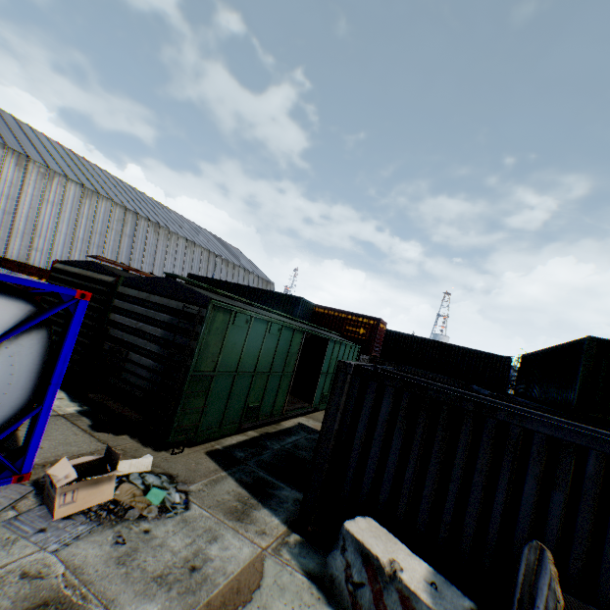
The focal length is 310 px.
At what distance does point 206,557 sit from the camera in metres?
4.28

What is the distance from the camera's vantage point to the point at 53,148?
109 feet

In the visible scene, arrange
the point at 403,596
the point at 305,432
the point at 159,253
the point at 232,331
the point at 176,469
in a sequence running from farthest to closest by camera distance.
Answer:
the point at 159,253 > the point at 305,432 > the point at 232,331 > the point at 176,469 > the point at 403,596

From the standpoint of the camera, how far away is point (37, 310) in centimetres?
475

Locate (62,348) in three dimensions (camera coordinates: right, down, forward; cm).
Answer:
(-382, 69, 497)

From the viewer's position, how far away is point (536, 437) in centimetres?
428

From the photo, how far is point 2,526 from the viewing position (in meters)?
3.93

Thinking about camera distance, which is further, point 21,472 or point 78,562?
point 21,472

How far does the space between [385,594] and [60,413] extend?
774cm

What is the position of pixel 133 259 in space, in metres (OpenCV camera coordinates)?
(-18.71, -4.94, 34.48)

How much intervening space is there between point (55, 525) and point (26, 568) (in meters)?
0.72

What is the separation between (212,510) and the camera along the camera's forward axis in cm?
532

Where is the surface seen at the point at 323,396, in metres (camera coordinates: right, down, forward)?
(0.83, 4.24, 14.42)

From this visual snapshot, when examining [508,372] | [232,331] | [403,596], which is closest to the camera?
[403,596]

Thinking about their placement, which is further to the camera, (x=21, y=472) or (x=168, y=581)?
(x=21, y=472)

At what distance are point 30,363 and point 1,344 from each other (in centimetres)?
52

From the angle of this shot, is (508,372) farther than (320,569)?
Yes

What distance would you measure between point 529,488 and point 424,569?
1777mm

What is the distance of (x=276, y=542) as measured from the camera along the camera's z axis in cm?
494

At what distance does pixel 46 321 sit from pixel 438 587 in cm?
645

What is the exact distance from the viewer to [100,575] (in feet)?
11.9

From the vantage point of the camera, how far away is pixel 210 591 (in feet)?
12.4

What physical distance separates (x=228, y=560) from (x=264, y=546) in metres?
0.66
